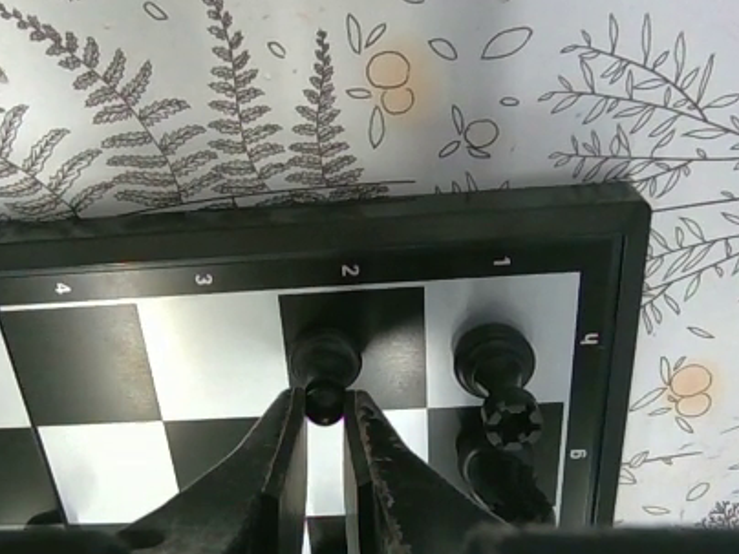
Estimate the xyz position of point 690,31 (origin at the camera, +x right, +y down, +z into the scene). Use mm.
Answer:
(65, -49, 150)

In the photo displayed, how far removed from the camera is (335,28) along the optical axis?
0.149 m

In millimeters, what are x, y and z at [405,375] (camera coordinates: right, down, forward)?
(8, 23, 163)

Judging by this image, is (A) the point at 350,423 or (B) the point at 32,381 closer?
(A) the point at 350,423

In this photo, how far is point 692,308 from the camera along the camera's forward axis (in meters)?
0.176

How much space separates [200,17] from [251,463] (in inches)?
3.69

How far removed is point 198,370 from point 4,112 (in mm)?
71

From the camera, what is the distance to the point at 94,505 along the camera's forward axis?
178 mm

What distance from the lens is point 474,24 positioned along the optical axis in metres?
0.149

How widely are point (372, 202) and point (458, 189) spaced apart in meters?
0.020

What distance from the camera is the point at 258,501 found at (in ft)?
0.286

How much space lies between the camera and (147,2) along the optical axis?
0.478 feet

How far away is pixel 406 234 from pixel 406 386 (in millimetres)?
37

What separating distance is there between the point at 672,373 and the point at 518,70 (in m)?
0.087

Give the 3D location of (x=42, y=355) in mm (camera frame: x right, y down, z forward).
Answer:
(-75, 18, 160)

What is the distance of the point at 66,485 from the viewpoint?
176mm

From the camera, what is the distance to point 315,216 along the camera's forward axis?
15.4 centimetres

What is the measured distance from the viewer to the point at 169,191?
0.162m

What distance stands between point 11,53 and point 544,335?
0.424 feet

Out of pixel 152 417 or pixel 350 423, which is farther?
pixel 152 417
